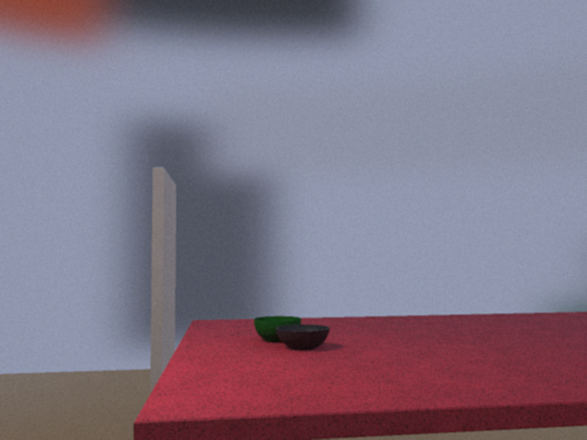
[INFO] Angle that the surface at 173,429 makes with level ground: 90°
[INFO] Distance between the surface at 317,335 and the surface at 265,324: 0.144 meters
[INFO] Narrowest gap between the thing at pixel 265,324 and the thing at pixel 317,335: 0.006 meters
